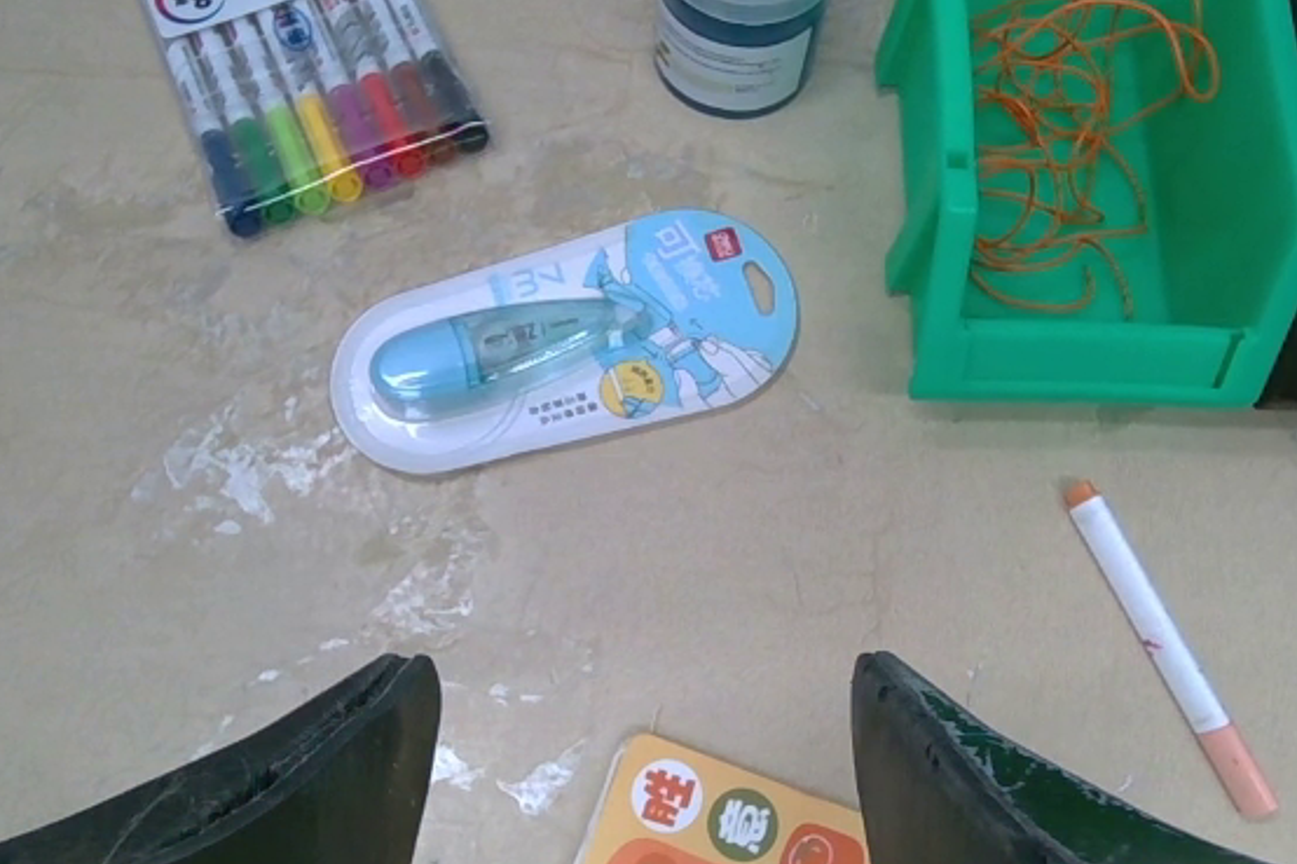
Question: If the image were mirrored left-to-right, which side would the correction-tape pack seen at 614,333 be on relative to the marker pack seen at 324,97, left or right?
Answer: left

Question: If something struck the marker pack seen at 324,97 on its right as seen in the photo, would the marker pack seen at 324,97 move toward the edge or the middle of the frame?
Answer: the edge

